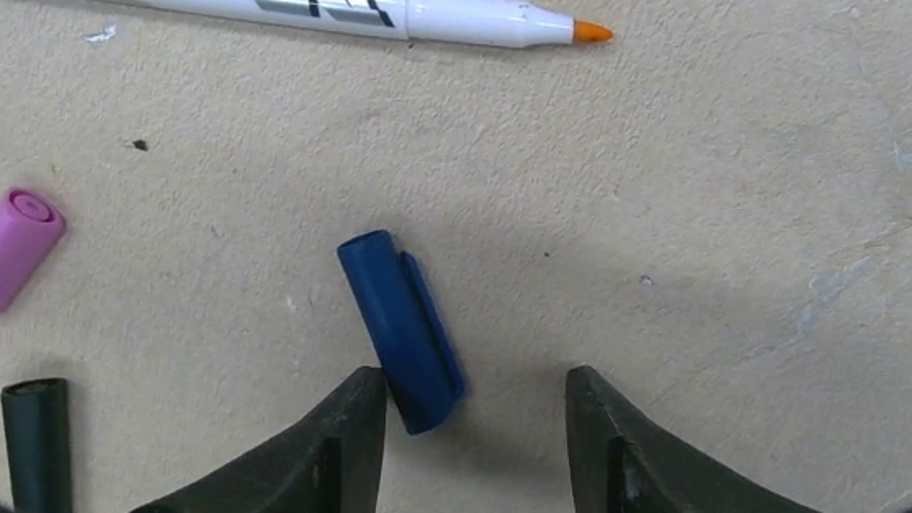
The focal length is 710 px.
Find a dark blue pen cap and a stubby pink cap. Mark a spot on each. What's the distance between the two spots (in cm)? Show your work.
Dark blue pen cap: at (414, 350), depth ≈ 14.1 cm
Stubby pink cap: at (18, 232), depth ≈ 13.9 cm
Difference in the image plane ≈ 8.2 cm
Depth difference = 14.1 − 13.9 = 0.2 cm
Distance = √(difference in the image plane² + depth difference²) = √(8.2² + 0.2²) = 8.2 cm
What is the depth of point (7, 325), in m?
0.156
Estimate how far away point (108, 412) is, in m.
0.162
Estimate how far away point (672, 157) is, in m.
0.135
